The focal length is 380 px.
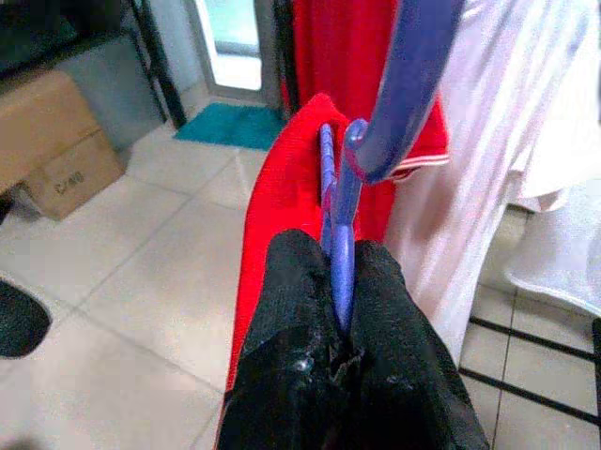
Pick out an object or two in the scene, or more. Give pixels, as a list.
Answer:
- purple hanger (343, 234)

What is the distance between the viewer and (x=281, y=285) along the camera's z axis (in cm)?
6.8

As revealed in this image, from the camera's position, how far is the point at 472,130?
456 mm

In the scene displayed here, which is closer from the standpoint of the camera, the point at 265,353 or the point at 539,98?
the point at 265,353

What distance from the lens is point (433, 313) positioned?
655mm

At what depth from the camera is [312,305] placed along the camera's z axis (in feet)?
0.209

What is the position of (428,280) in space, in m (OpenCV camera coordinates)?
(0.216, 0.103, 0.635)

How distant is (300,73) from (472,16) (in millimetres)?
262

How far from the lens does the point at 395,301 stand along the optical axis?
0.067 m

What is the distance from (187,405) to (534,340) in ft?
2.593

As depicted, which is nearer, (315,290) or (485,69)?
(315,290)

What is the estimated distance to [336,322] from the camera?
6.7 cm

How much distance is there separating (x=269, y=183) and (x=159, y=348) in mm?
921

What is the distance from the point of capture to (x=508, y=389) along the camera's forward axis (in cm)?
78.9

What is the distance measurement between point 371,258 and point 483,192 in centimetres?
46.1

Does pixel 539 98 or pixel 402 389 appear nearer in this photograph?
pixel 402 389

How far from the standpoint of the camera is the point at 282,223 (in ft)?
0.490

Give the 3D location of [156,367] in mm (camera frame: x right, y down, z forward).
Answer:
(-344, 357, 908)
